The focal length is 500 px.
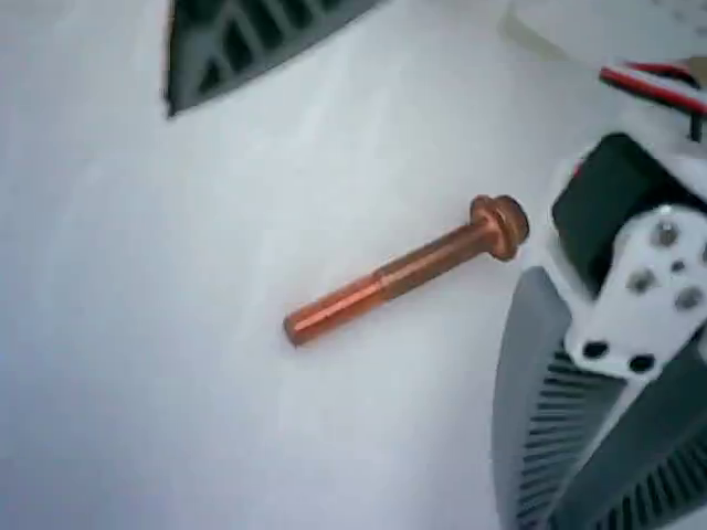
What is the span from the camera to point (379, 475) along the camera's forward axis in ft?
0.908

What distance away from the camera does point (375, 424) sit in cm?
28.1

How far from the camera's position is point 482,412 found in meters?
0.271

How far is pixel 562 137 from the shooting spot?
26.6 centimetres

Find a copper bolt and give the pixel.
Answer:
(398, 271)

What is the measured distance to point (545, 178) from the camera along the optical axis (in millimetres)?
267

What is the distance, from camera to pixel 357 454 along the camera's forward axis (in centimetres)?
28.0

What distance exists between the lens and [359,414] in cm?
28.2
